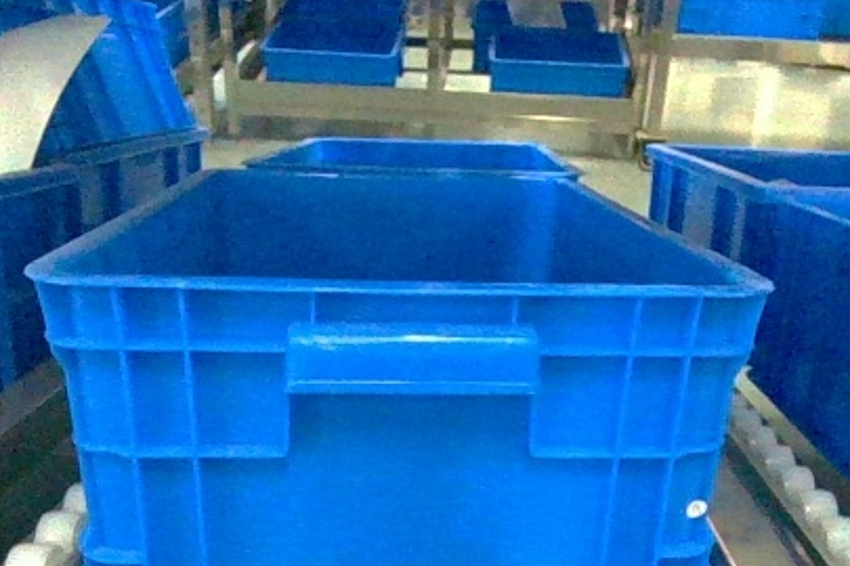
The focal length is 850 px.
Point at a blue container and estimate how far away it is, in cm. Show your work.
Location: (355, 386)
Endpoints: (69, 392), (730, 382)
Apparent span = √((730 − 69)² + (392 − 382)²) = 661 px
Real span ≈ 28.5 cm
Distance = focal length × real span / apparent span = 850 × 28.5 / 661 = 36.6 cm
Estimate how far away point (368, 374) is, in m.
0.343
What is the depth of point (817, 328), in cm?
62.1
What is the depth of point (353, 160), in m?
1.133
